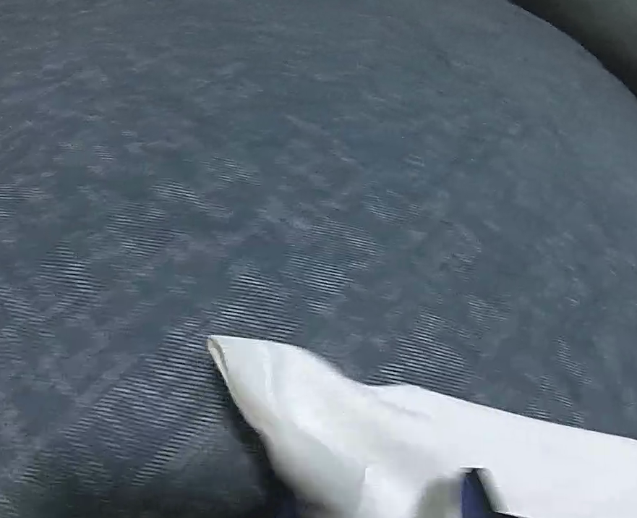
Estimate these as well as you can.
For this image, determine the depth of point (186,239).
About 150mm
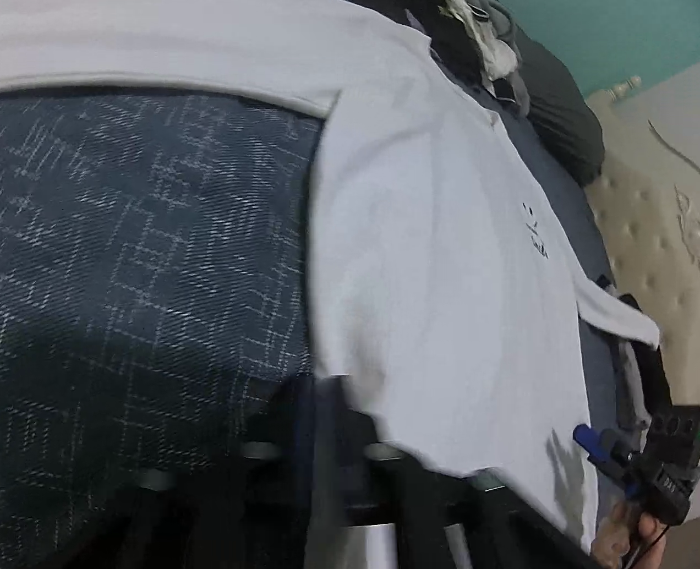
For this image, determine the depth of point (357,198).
About 165mm
